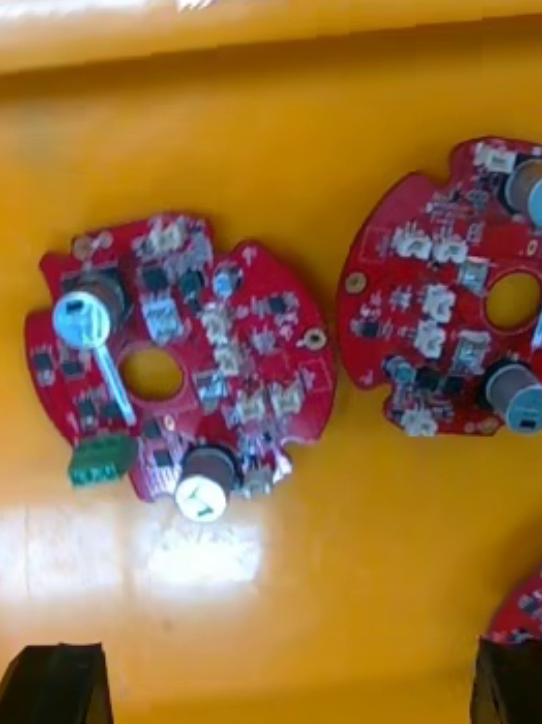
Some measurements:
point (307, 348) camera range:
23 centimetres
sensor-to-point (497, 247) distance:
23 centimetres
depth of point (300, 7):
15 centimetres
point (406, 704) compared to point (317, 83), nearer:
Point (317, 83)
distance from camera to point (61, 166):
22 centimetres
depth reading for point (456, 493):
27 centimetres
